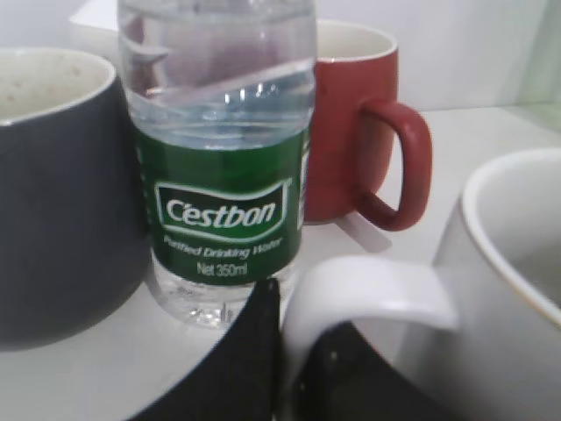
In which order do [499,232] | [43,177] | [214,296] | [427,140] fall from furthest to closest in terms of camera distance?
[427,140] → [214,296] → [43,177] → [499,232]

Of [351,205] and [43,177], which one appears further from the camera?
[351,205]

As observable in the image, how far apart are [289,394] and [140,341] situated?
87mm

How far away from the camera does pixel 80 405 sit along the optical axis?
137 millimetres

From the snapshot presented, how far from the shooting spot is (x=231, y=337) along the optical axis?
0.087 metres

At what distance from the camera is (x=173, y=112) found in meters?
0.118

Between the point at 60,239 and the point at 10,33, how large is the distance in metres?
0.195

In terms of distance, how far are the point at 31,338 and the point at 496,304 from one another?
14.8cm

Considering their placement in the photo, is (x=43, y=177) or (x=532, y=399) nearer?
(x=532, y=399)

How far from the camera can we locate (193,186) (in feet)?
0.419

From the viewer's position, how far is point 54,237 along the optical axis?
134 mm

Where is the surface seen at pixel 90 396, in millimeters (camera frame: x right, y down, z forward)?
(-61, 65, 139)

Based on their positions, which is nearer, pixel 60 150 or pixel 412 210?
pixel 60 150

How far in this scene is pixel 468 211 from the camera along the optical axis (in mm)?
82

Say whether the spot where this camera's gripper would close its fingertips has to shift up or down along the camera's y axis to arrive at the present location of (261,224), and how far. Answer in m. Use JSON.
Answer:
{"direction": "up", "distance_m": 0.022}

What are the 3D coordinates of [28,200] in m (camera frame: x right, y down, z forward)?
(-0.073, 0.002, 0.125)

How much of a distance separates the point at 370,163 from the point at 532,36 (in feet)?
0.775

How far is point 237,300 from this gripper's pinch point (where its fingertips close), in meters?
0.037

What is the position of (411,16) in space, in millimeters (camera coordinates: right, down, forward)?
(93, -127, 309)

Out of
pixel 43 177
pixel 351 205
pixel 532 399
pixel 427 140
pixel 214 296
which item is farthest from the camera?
pixel 351 205

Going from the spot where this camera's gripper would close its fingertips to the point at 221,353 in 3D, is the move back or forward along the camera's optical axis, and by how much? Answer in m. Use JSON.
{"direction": "back", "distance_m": 0.040}

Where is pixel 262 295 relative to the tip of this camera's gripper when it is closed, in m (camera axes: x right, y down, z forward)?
(-0.007, -0.007, -0.016)

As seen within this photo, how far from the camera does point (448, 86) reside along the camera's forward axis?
1.145ft

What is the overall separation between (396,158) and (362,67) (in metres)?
0.113

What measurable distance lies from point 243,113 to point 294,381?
0.069 meters

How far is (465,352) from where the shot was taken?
0.250 ft

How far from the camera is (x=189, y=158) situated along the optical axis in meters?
0.123
